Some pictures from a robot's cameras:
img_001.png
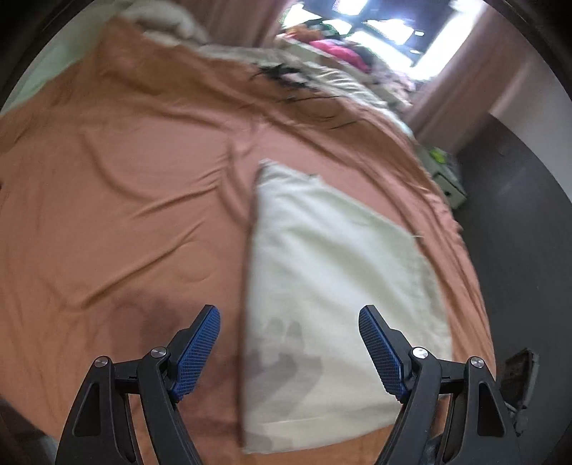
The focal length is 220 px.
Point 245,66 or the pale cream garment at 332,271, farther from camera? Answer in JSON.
{"estimate": "point 245,66"}
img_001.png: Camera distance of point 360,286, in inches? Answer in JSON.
{"estimate_in": 11.2}
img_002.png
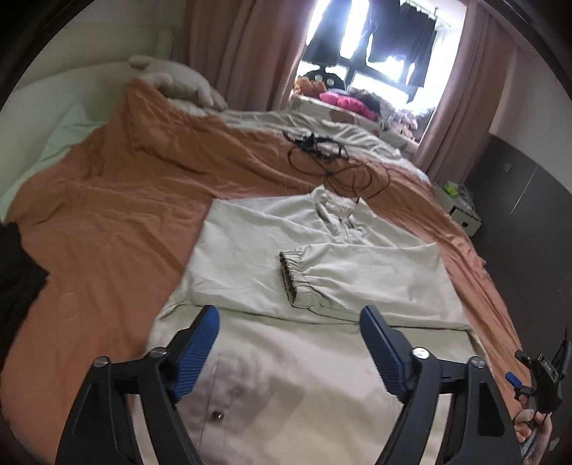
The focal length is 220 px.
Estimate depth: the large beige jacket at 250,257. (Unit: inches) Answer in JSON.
{"estimate_in": 16.1}
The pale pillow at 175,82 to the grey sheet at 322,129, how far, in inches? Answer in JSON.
{"estimate_in": 30.8}
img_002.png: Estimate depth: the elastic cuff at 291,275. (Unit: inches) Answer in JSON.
{"estimate_in": 14.3}
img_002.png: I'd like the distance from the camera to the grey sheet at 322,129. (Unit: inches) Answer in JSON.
{"estimate_in": 42.1}
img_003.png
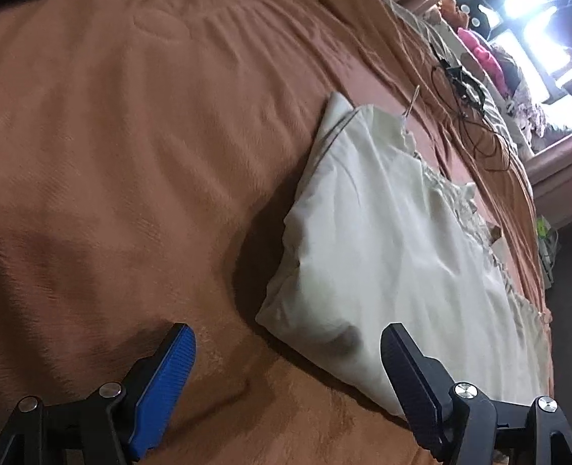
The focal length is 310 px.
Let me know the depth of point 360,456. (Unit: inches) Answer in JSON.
{"estimate_in": 5.8}
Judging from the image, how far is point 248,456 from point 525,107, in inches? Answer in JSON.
{"estimate_in": 82.3}
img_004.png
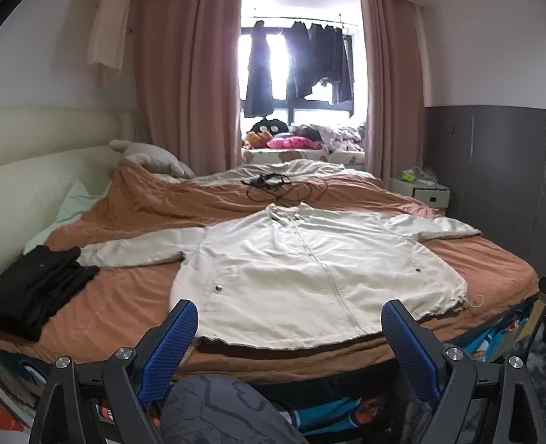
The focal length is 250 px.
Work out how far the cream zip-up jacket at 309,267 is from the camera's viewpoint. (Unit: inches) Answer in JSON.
{"estimate_in": 22.0}
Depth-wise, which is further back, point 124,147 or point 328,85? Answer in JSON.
{"estimate": "point 328,85"}
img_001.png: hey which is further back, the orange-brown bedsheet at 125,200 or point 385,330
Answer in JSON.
{"estimate": "orange-brown bedsheet at 125,200"}
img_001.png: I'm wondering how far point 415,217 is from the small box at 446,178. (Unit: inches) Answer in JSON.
{"estimate_in": 44.0}
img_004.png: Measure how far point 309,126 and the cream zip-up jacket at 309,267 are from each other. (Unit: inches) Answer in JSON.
{"estimate_in": 73.0}
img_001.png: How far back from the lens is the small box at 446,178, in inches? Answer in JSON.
{"estimate_in": 47.4}
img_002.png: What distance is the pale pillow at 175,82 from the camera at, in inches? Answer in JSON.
{"estimate_in": 24.7}
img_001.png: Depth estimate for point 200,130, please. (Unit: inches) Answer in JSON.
{"estimate_in": 15.4}
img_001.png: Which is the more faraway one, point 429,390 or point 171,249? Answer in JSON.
{"estimate": "point 171,249"}
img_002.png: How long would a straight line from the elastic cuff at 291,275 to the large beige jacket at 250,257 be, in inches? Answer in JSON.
{"estimate_in": 3.6}
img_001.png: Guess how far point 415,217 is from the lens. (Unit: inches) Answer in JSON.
{"estimate_in": 20.2}
